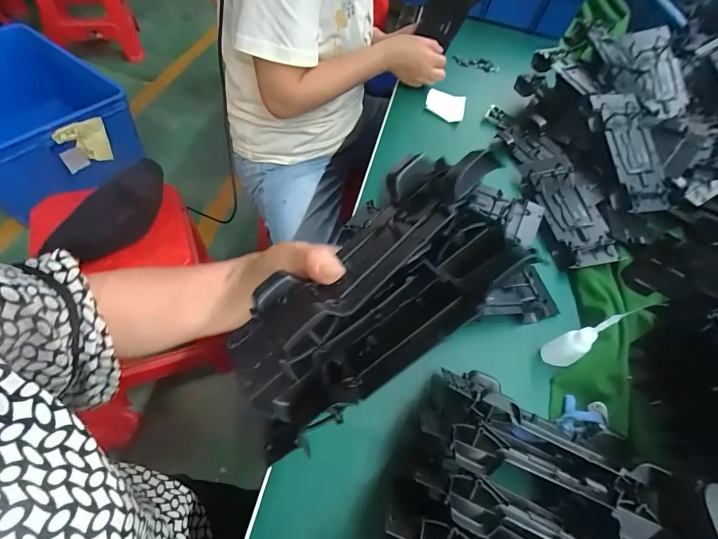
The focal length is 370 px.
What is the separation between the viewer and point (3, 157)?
42.23 inches

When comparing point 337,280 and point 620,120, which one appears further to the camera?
point 620,120

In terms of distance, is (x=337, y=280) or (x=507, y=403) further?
(x=507, y=403)

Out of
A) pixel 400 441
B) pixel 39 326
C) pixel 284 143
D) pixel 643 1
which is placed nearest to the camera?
pixel 39 326

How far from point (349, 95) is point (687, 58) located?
2.024 feet

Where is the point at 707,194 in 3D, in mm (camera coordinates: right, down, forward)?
(531, -114, 570)

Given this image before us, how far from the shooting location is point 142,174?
0.741m

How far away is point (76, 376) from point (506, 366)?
0.415 meters

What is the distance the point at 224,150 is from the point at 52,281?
1.209 metres

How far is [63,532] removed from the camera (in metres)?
0.191

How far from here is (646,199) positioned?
0.523m

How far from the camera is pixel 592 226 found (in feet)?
1.647

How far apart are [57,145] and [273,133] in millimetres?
858

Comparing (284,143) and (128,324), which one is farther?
(284,143)

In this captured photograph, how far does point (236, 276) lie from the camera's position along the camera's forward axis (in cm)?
31.6

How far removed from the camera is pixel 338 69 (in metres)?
0.608

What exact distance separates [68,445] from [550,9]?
112.8 centimetres

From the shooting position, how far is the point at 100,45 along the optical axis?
206.0cm

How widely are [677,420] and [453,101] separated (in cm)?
58.4

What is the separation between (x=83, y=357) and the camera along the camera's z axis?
31.0 cm

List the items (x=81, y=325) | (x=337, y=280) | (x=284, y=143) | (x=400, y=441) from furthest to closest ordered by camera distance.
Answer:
(x=284, y=143)
(x=400, y=441)
(x=81, y=325)
(x=337, y=280)

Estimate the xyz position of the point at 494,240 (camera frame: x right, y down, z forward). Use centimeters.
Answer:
(7.8, -1.7, 21.6)

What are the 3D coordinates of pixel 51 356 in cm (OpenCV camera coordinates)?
(-22.7, 6.4, 27.6)
